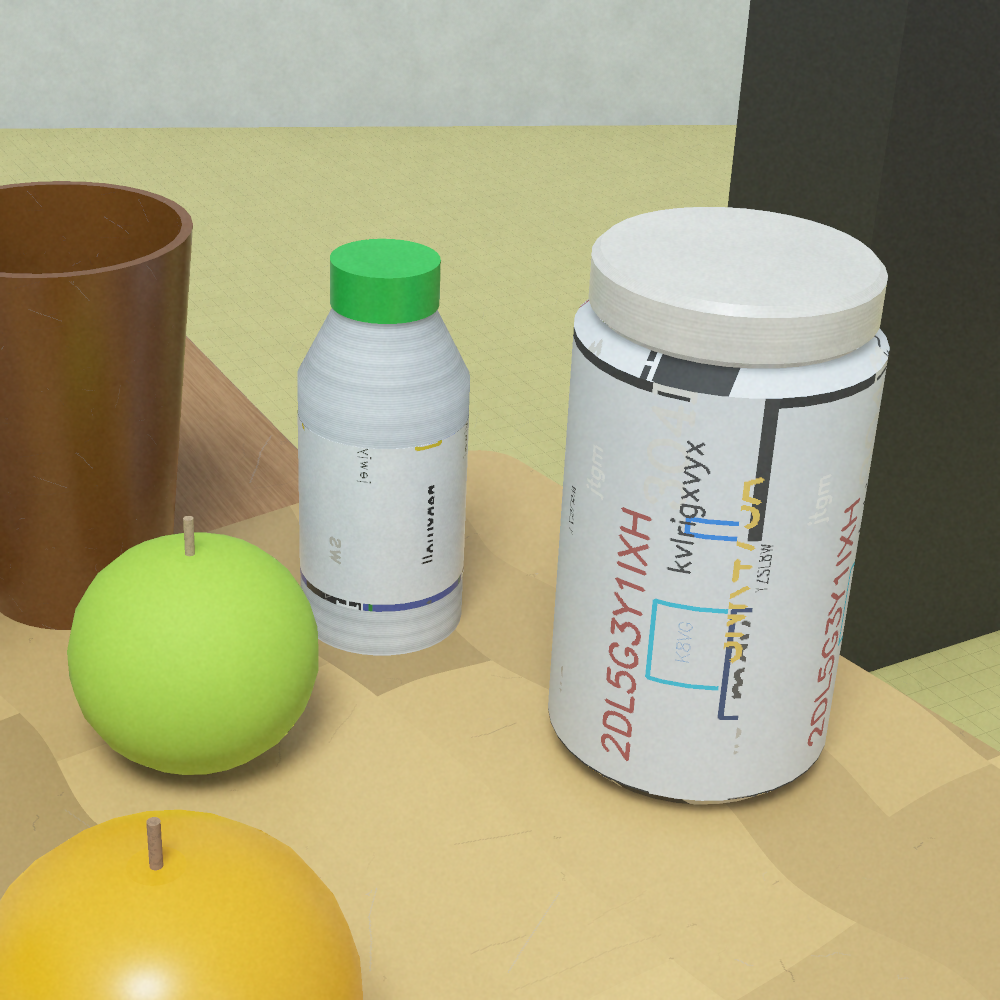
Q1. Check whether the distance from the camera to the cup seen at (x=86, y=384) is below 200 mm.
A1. no

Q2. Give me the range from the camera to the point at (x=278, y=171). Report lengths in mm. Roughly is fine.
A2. roughly 2996 mm

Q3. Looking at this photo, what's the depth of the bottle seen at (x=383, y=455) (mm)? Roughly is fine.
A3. roughly 469 mm

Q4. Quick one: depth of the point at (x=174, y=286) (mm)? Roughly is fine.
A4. roughly 470 mm

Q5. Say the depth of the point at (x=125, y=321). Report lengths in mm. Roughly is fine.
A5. roughly 458 mm

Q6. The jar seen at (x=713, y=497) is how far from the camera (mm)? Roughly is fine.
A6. roughly 397 mm

